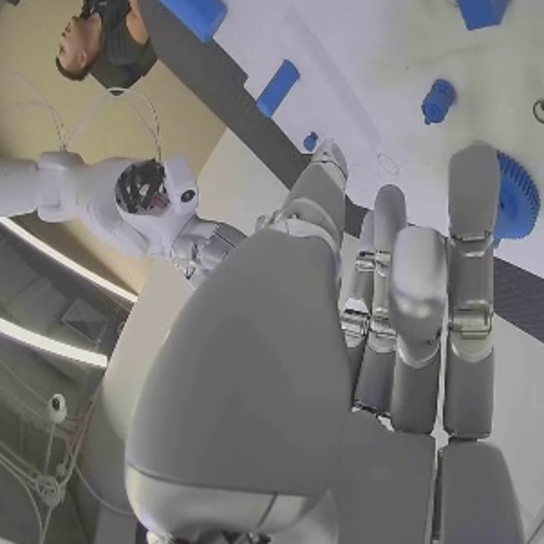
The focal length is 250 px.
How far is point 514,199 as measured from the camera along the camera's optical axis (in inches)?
3.61

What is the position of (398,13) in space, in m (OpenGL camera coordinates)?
(0.055, 0.096, -0.078)

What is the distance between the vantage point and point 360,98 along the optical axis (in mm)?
153

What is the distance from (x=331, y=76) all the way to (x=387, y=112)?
0.047 metres

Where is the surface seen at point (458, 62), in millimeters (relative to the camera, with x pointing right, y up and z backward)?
(83, 78, -75)

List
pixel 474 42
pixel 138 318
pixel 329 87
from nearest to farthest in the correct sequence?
pixel 474 42 < pixel 329 87 < pixel 138 318

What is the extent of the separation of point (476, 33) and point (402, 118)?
0.084m

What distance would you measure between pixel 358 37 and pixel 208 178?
121.8cm

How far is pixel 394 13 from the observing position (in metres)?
0.080

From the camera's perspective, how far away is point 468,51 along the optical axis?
0.217 feet

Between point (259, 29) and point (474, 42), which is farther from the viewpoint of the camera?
point (259, 29)

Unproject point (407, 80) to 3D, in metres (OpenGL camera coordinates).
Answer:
(0.075, 0.089, -0.109)

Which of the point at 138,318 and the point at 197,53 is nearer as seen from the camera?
the point at 197,53

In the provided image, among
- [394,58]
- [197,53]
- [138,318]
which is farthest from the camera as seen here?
[138,318]

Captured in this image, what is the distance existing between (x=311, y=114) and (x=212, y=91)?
295 mm

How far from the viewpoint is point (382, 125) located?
0.162 meters

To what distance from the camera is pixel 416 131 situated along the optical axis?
0.454 ft

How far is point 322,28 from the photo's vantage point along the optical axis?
0.406ft

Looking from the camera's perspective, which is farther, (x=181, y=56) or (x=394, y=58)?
(x=181, y=56)

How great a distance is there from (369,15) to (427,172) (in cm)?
11.2

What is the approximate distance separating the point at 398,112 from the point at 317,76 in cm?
6.9

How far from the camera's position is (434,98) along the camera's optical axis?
0.305ft

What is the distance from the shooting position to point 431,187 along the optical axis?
0.172 metres
